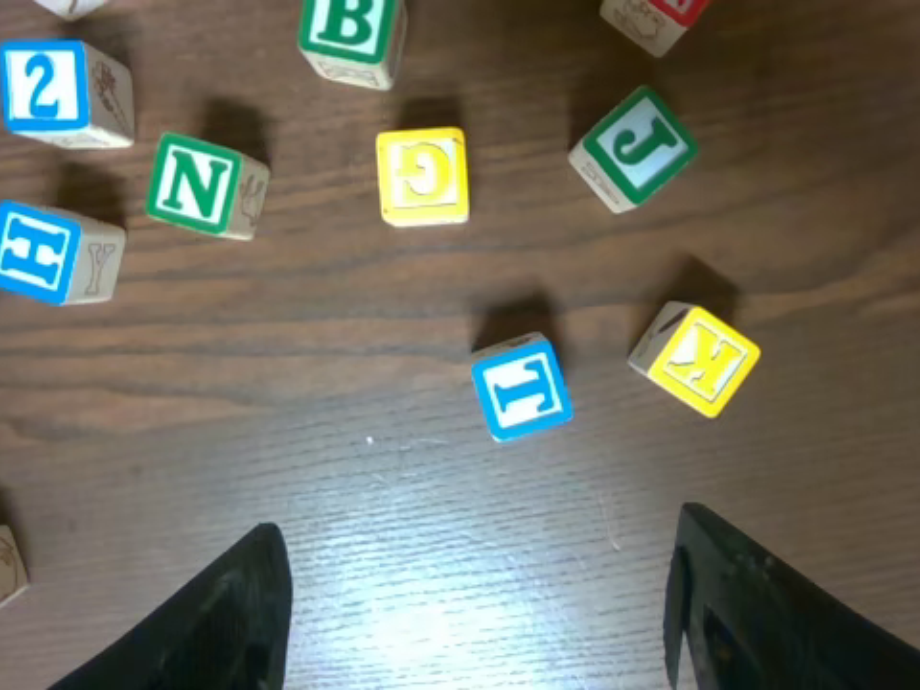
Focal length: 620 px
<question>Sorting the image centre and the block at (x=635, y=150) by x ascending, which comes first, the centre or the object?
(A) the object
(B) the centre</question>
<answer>B</answer>
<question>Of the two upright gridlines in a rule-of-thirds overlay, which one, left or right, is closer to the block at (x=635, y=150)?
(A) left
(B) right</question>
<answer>B</answer>
